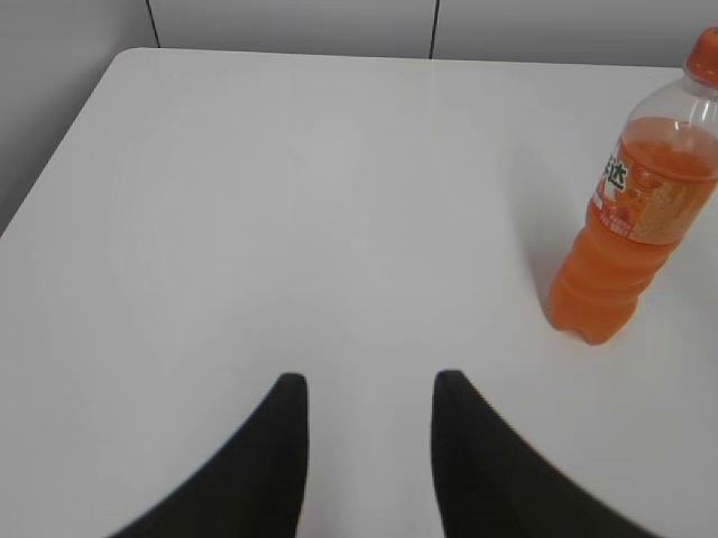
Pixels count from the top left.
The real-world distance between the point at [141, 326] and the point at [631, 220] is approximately 34.8 cm.
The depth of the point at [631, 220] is 34.0 cm.
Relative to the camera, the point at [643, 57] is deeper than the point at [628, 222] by 42.8 cm.
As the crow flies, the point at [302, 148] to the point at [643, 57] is 51.6 cm.
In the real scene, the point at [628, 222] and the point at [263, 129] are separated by 39.0 cm, point to point.
